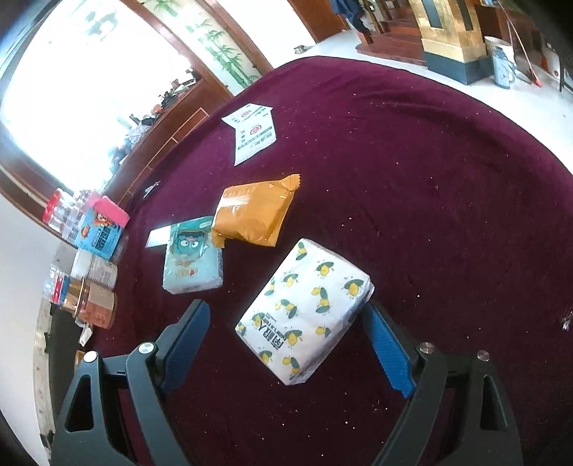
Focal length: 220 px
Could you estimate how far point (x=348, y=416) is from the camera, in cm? 8.9 cm
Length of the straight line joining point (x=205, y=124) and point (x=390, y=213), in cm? 47.7 cm
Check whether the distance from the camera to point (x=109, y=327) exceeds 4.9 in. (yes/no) Yes
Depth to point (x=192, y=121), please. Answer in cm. 88.6 cm
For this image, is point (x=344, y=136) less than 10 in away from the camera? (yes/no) Yes
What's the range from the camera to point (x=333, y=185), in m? 0.173 m
